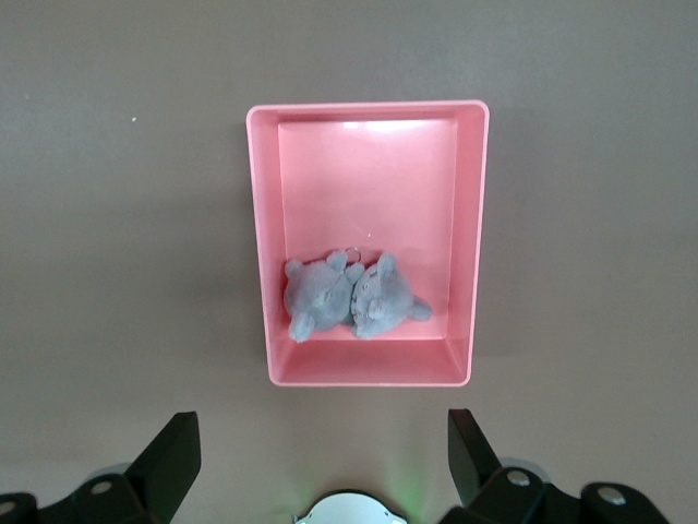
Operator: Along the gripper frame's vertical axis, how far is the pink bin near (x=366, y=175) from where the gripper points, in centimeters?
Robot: Up 12.7 cm
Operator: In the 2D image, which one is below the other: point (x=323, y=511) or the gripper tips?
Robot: Point (x=323, y=511)
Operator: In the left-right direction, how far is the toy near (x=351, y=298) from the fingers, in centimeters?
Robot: Right 1.5 cm
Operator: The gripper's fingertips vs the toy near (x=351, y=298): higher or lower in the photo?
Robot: Lower
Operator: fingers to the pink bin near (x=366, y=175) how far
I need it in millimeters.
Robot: 404 mm
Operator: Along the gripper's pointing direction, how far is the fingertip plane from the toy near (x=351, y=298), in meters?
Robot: 0.369 m
